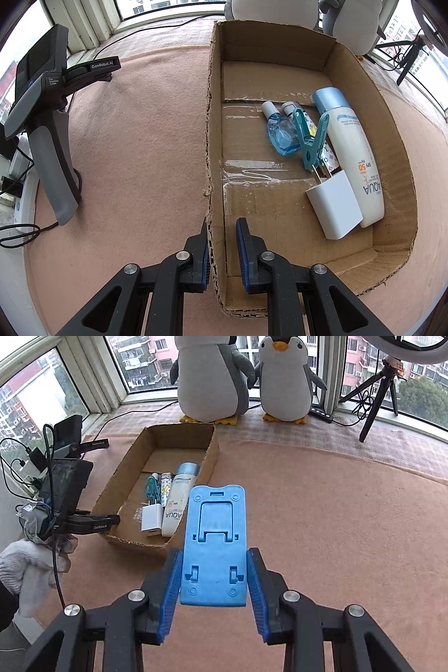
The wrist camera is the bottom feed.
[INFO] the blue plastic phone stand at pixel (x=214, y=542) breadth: 0.03 m.
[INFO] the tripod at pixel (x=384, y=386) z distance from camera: 0.33 m.
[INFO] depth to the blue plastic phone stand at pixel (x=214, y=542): 0.12 m.
